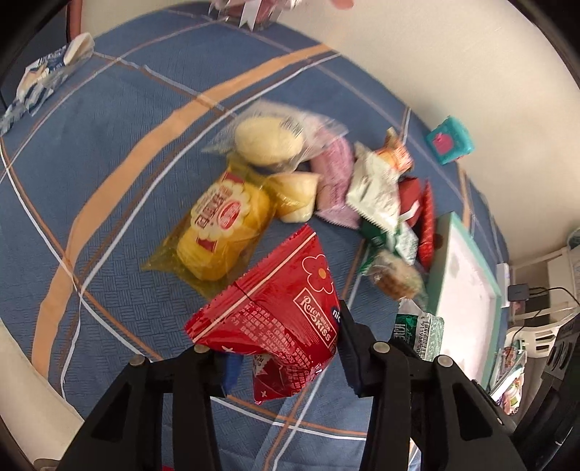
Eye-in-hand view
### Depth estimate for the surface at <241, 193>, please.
136 millimeters.

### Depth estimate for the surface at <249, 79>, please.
222 millimeters.

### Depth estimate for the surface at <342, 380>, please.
174 millimeters.

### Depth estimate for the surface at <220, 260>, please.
129 millimeters.

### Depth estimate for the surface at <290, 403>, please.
152 millimeters.

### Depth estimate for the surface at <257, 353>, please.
76 millimeters.

